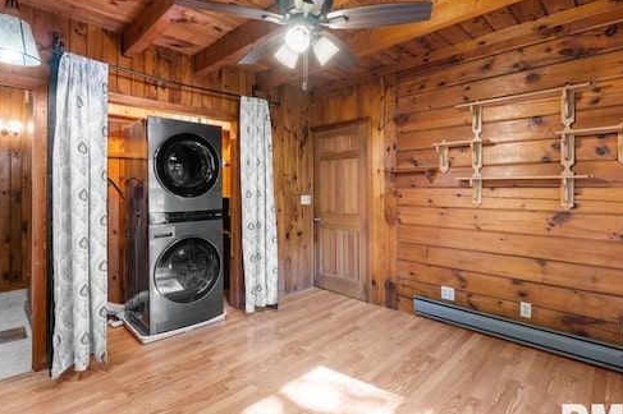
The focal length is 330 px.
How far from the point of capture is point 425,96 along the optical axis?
10.6 ft

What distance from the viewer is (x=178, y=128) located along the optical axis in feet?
9.32

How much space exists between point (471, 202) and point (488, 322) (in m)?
1.03

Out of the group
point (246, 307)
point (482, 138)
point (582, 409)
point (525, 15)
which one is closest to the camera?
point (582, 409)

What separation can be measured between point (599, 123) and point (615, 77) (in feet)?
1.07

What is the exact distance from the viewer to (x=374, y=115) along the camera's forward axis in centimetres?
365

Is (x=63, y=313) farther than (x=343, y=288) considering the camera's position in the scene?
No

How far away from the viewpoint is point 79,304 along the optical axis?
244 centimetres

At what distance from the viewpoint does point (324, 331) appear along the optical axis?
10.1ft

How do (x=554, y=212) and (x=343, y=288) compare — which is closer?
(x=554, y=212)

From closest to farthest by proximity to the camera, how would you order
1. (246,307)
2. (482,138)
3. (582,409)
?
(582,409) < (482,138) < (246,307)

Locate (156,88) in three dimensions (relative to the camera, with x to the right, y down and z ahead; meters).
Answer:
(-1.41, -1.09, 2.95)

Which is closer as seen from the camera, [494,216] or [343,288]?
[494,216]

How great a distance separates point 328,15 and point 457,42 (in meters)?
1.85

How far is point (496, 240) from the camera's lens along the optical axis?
2.90 meters

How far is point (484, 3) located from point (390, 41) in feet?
2.29

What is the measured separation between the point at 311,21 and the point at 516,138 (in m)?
2.08

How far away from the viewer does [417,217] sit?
3394 mm

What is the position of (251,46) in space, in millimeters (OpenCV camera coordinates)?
(-480, -1289, 2563)

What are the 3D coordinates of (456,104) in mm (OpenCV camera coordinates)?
(1346, -968, 3043)

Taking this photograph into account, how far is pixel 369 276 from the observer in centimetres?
380

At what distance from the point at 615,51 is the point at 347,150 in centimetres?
242

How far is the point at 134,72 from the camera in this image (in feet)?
8.97
